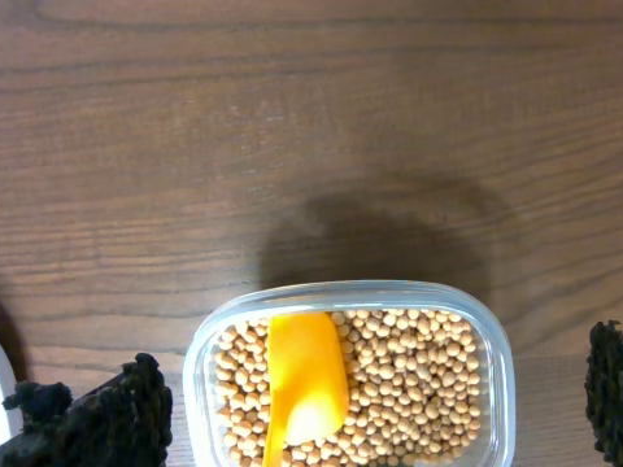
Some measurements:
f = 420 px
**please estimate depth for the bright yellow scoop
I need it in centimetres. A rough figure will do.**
Maybe 20 cm.

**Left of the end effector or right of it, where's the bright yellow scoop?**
My answer: left.

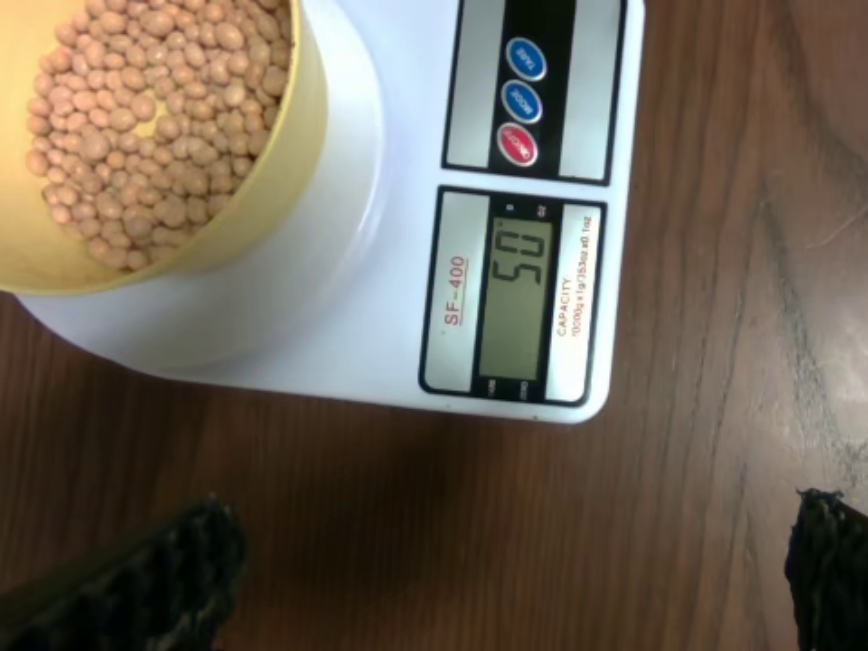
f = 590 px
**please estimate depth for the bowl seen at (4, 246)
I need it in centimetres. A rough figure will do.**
Maybe 16 cm.

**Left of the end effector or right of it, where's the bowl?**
My answer: left.

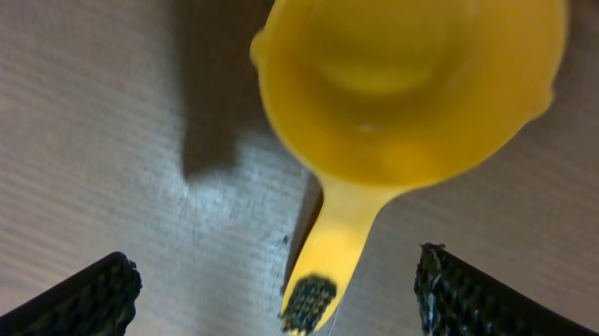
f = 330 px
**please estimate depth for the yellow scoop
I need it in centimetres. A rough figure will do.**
Maybe 10 cm.

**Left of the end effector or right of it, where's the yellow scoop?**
My answer: right.

